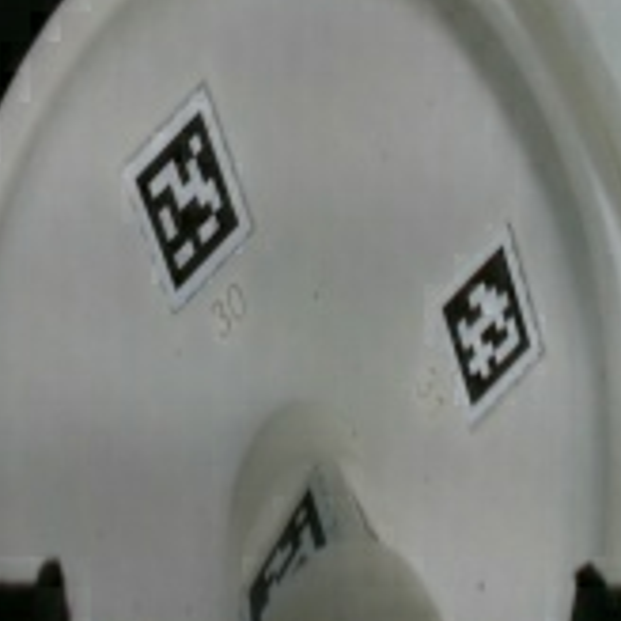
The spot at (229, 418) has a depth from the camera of 6.6 in.
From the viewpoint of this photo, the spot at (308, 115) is 6.4 in away.
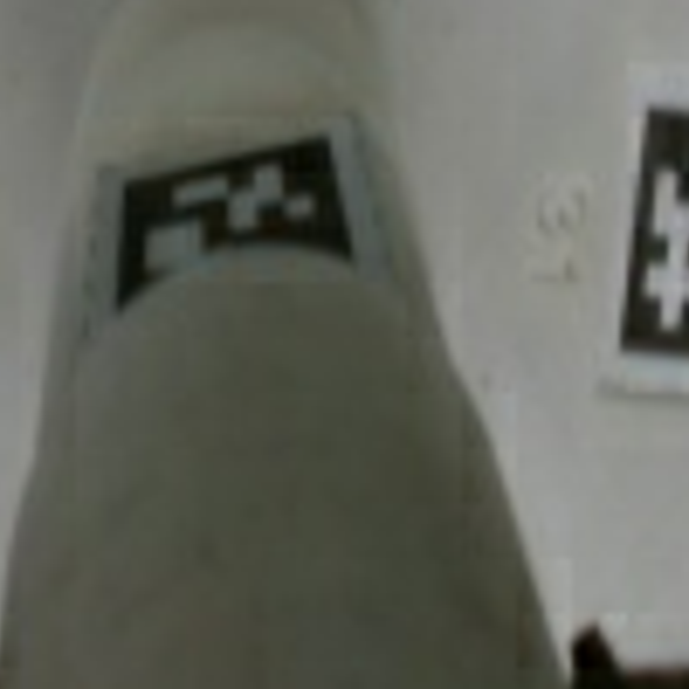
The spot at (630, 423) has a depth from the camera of 6.2 in.
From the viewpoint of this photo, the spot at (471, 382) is 6.0 in away.
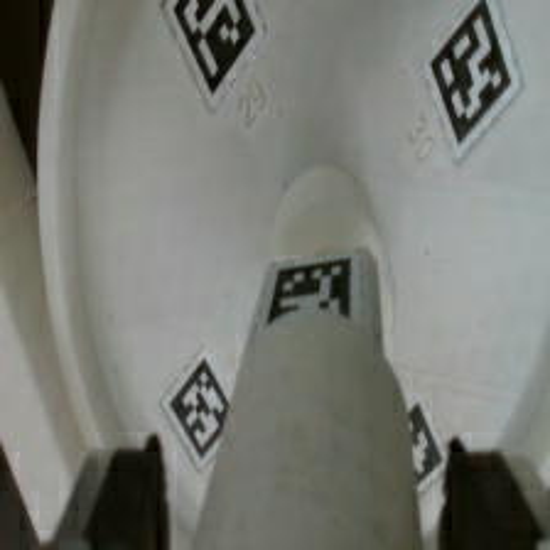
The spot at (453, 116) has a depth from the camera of 5.4 in.
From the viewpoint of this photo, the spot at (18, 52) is 5.5 in away.
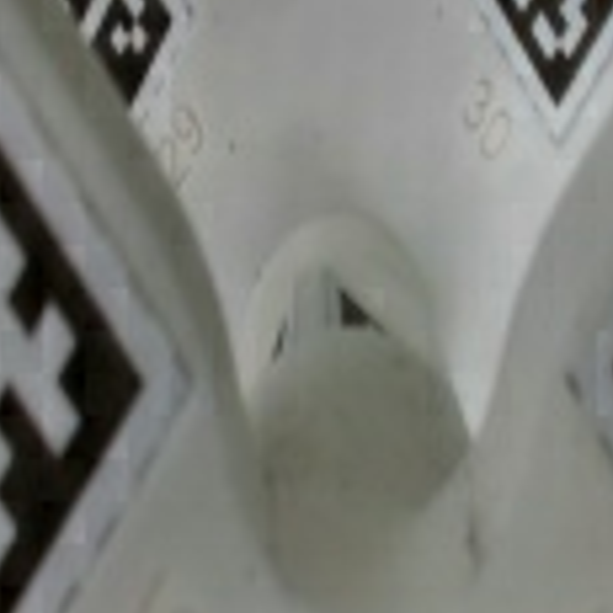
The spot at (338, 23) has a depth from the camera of 6.5 in.
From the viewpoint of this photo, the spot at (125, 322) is 2.4 in away.
